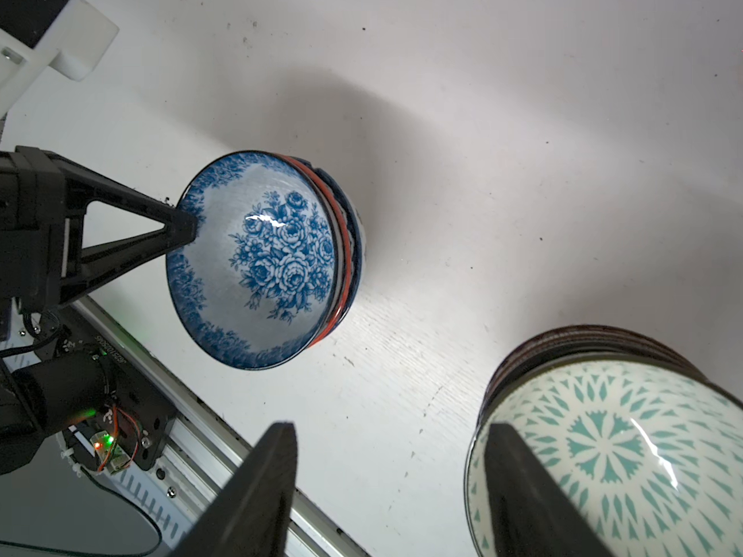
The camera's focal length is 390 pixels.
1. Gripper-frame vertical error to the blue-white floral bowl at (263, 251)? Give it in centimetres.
5 down
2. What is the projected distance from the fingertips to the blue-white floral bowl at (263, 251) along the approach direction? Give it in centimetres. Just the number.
17
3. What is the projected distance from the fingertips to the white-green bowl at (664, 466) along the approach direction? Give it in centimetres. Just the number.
5
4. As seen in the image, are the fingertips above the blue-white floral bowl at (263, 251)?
no
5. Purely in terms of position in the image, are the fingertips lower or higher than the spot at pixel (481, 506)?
higher
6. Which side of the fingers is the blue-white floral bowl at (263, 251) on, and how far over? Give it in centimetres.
8 left
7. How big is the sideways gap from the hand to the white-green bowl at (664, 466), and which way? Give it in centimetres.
13 right
